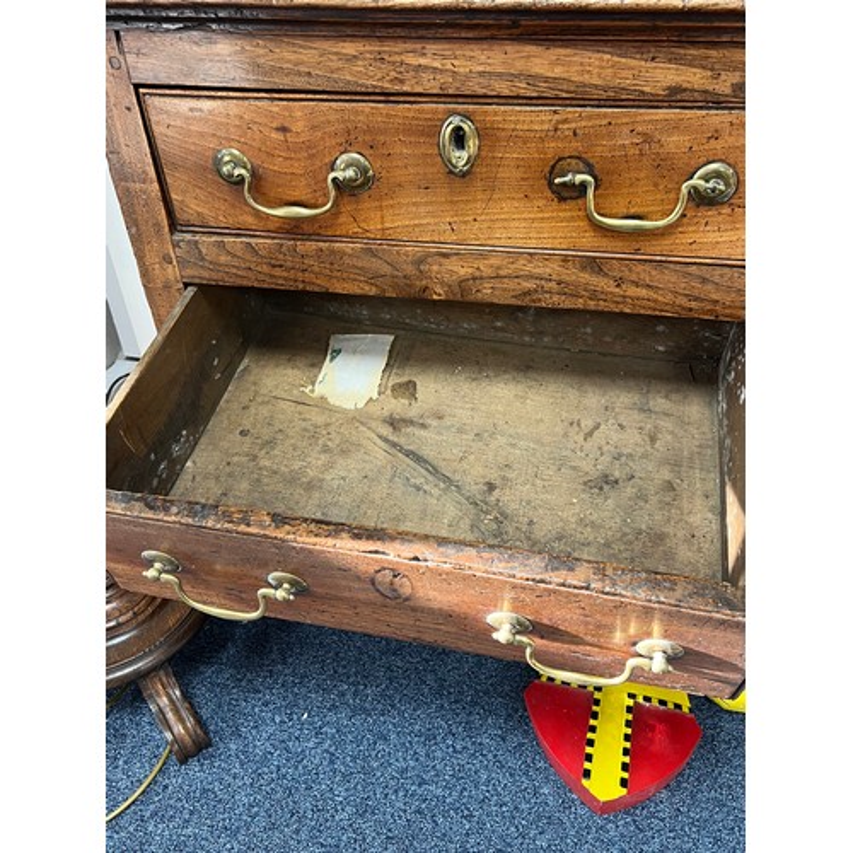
how big is the drawer front located at column 425, row 592 lengthwise
I need it in cm. Number only. Answer: 46.0
